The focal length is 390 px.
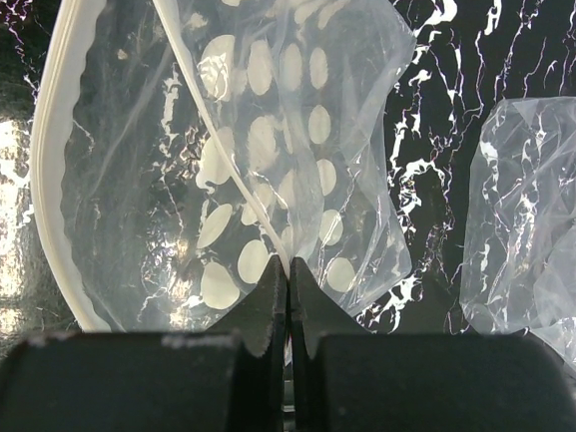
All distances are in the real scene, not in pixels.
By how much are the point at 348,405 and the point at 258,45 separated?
0.296m

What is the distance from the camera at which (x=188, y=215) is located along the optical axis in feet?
0.980

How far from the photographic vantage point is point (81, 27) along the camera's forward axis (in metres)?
0.258

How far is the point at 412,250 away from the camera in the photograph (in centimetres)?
36.7

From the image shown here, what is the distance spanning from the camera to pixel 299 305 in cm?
9.6

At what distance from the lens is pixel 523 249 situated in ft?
1.284

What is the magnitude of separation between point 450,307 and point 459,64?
235mm

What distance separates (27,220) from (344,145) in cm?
24.2

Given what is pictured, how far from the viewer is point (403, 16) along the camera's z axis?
31.5cm

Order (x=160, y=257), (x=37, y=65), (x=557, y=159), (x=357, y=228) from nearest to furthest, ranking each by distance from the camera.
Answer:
(x=37, y=65), (x=160, y=257), (x=357, y=228), (x=557, y=159)

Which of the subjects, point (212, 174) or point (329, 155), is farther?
point (329, 155)

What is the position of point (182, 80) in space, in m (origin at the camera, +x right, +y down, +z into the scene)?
(-0.077, -0.098, 0.283)

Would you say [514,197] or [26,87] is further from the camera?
[514,197]

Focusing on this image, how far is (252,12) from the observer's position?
0.931 feet

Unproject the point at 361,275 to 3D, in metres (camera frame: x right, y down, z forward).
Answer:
(0.067, 0.054, 0.355)

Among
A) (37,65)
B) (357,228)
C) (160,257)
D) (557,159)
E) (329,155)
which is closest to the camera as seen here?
(37,65)

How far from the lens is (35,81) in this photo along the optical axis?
0.252 m

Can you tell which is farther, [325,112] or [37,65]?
[325,112]

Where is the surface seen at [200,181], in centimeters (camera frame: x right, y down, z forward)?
(-6.6, -2.6, 29.7)

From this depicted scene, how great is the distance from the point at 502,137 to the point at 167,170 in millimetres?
300

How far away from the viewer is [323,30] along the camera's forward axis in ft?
0.977

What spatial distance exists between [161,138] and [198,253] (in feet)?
0.300

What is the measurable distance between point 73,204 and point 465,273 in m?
0.355
